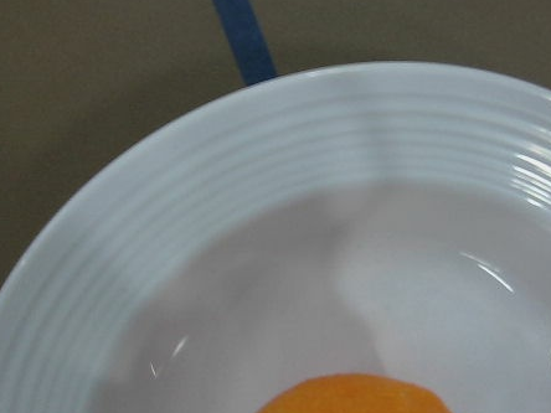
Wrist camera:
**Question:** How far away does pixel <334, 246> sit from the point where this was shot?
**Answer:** 166 mm

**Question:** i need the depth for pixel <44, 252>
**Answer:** 141 mm

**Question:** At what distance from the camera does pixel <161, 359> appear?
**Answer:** 164 mm

